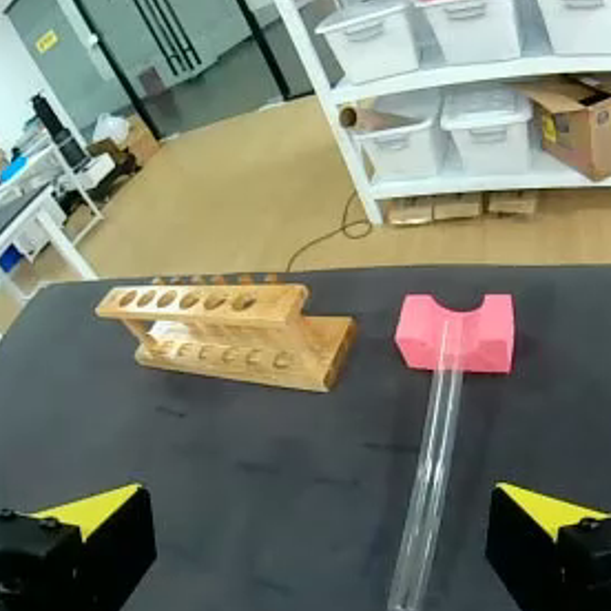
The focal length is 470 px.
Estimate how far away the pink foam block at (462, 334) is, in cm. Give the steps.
True span: about 8.3 cm
Edge pixels: (395, 334), (512, 334)
Span in the image = 512 - 395 = 117 px
Distance from the camera = focal length * true span / span in the image = 470 * 8.3 / 117 = 33.3 cm
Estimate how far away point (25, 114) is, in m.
3.83
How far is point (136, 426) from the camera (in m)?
0.42
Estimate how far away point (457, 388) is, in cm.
30.9
